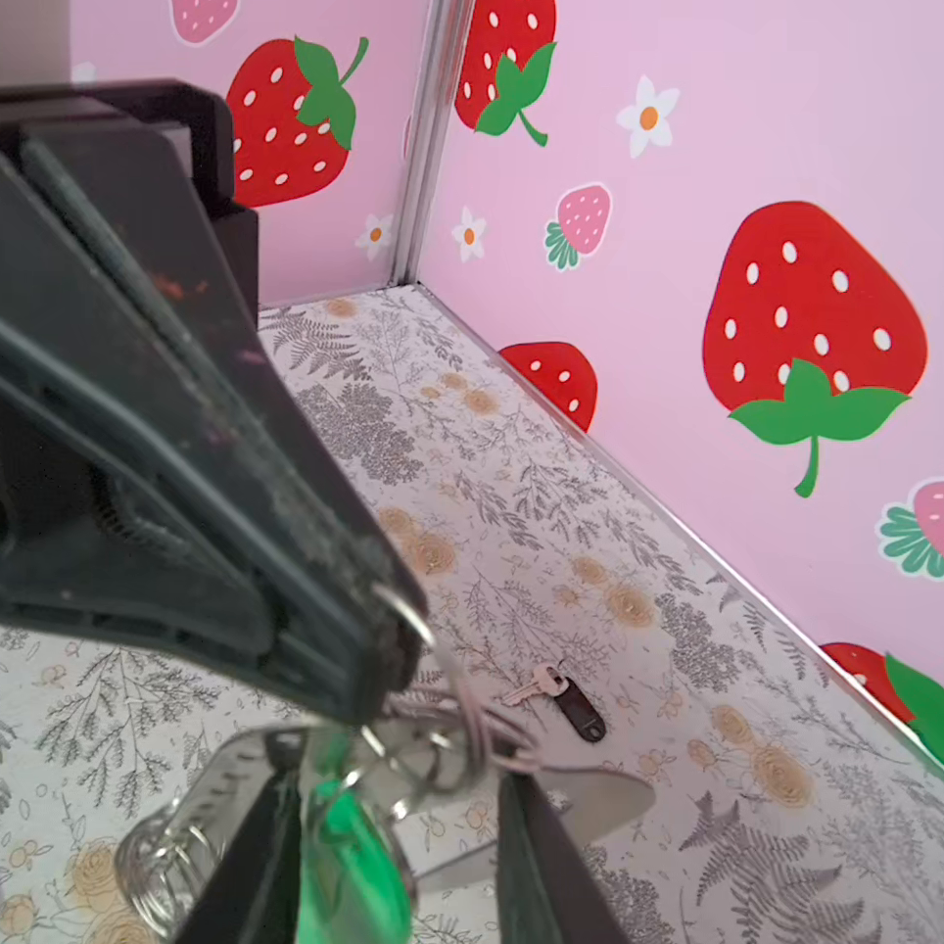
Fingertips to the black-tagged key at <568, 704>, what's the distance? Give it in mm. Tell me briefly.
Distance from the fingertips to the black-tagged key at <568, 704>: 417mm.
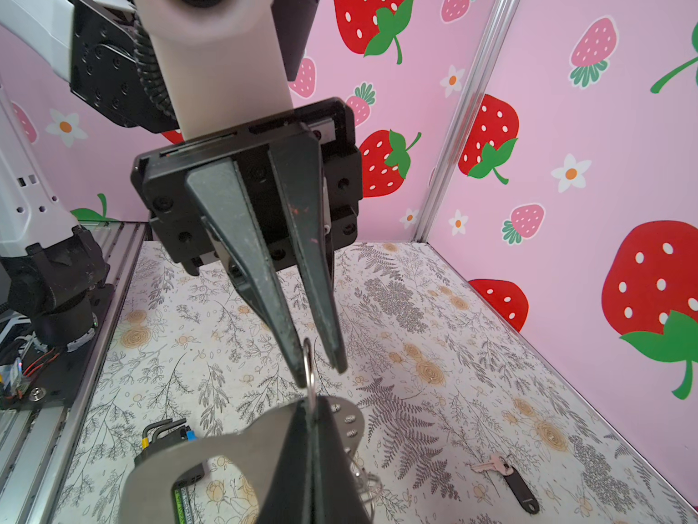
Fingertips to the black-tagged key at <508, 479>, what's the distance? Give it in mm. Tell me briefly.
Distance from the fingertips to the black-tagged key at <508, 479>: 425mm.
